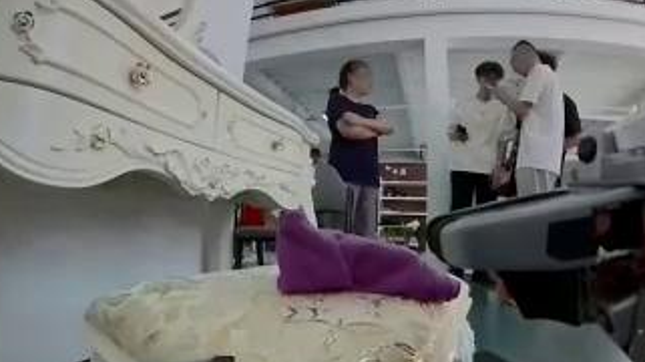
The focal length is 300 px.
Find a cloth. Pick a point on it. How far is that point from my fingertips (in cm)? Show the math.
Where the fingertips would meet: at (378, 350), depth ≈ 11.0 cm
Cloth: at (358, 266), depth ≈ 23.0 cm
Forward = object depth - fingertip depth = 23.0 - 11.0 = 12.0 cm
Right of the fingertips ≈ -0.7 cm
Down from the fingertips ≈ -1.1 cm
Total distance = √(forward² + right² + down²) = √(12.0² + (-0.7)² + (-1.1)²) = 12.1 cm
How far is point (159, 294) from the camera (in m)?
0.191
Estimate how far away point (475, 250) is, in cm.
14.0
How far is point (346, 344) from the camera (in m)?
0.138
